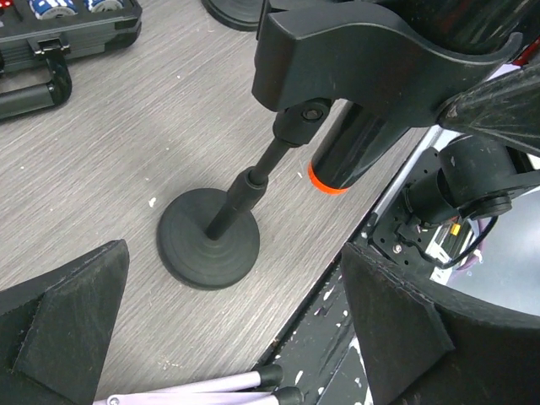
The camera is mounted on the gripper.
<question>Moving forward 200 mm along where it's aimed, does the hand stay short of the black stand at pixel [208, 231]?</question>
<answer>nope</answer>
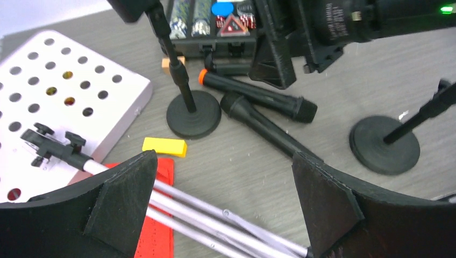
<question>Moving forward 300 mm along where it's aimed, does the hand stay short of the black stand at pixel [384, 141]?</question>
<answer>nope</answer>
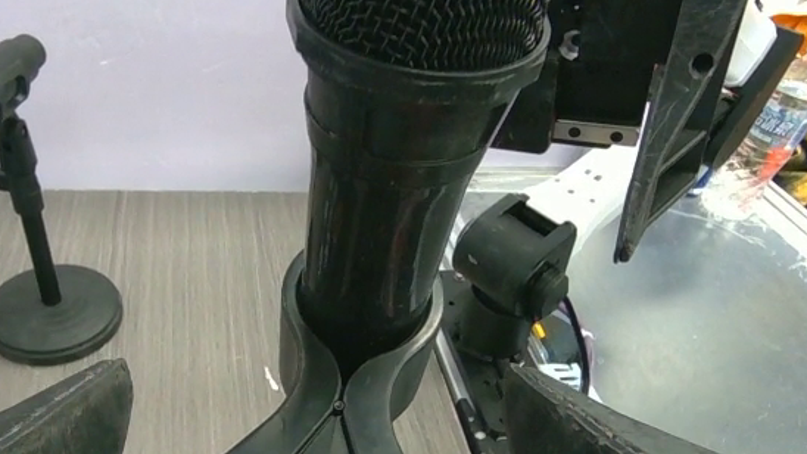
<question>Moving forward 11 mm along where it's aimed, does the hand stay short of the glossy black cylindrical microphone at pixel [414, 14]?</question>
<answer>yep</answer>
